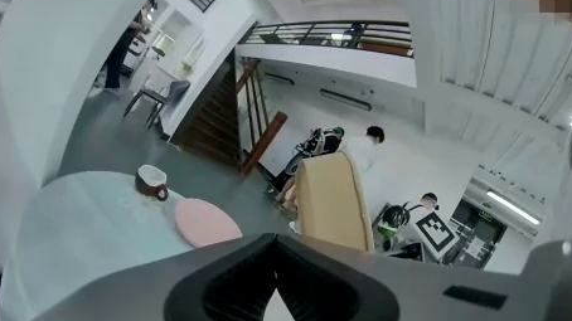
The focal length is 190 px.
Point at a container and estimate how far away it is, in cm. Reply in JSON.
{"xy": [333, 197], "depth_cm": 16.0}
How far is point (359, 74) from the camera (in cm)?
270.2
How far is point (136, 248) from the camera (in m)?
0.352
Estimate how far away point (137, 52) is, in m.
3.977
